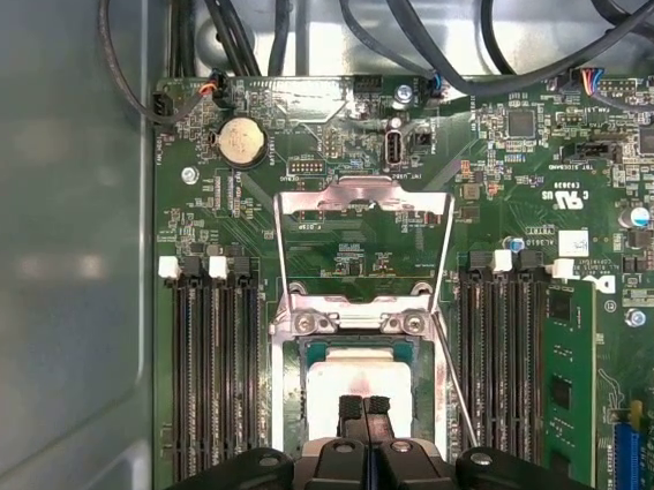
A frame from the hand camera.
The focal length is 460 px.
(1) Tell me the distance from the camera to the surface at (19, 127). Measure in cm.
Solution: ~12.1 centimeters
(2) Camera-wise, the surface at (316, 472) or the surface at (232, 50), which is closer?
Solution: the surface at (316, 472)
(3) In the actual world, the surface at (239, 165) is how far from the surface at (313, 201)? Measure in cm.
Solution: ~3.5 centimeters
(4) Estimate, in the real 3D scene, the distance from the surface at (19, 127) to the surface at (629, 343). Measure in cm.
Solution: ~23.7 centimeters
